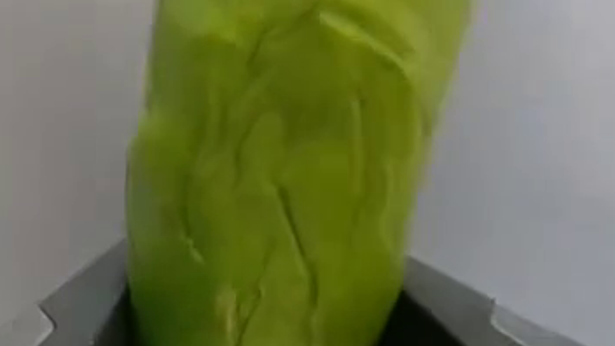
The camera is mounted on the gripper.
**Question:** Kindly provide the distance between the spot at x=177, y=322 and the spot at x=364, y=338. (Unit: cm)
**Answer:** 2.5

**Question:** How far does the camera sit from the spot at x=280, y=336? (Unit: cm)
**Answer:** 7.1

**Question:** The spot at x=177, y=322: less than 4cm from camera? Answer yes or no.
**Answer:** No

**Question:** How far from the camera would you say the spot at x=28, y=299 is? (Unit: cm)
**Answer:** 12.9

